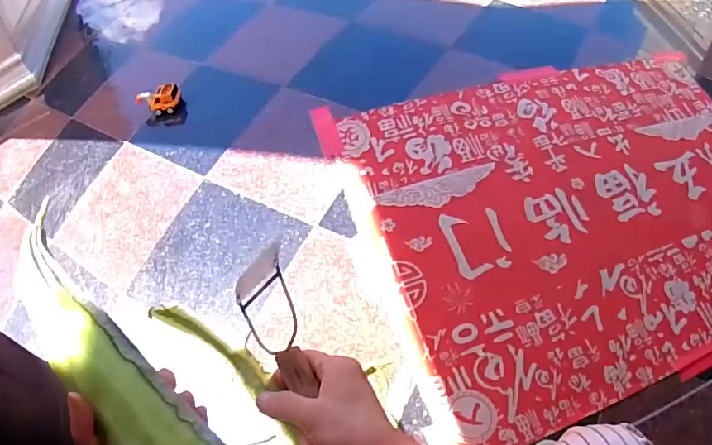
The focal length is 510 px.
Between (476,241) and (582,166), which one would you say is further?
(582,166)

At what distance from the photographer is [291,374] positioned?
343 mm

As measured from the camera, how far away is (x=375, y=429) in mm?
292

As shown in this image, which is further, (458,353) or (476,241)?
(476,241)

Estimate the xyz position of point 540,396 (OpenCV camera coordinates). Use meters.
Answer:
(0.296, 0.289, 0.766)

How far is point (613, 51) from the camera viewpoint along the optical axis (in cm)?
129.7

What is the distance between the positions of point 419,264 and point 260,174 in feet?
1.351

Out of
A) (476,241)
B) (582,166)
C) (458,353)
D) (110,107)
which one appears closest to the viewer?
(458,353)

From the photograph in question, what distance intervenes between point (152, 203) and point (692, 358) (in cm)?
116.5

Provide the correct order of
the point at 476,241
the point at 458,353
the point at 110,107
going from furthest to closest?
the point at 110,107 → the point at 476,241 → the point at 458,353

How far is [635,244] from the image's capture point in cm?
91.3

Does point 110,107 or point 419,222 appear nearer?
point 419,222

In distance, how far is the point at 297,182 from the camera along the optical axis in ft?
3.553

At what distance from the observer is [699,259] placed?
2.883 ft

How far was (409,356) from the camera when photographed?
0.837 metres

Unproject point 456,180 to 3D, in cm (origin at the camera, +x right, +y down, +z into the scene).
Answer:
(20.6, -8.7, 103.9)

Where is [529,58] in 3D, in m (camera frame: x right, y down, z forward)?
(0.442, -0.455, 1.276)

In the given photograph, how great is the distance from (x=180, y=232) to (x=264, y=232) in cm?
19.2

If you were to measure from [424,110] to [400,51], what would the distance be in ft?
0.784

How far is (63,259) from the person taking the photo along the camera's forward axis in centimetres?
103.3

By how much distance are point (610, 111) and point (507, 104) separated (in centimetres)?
26.4

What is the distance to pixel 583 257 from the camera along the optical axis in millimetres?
903

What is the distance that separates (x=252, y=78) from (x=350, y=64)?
0.261m
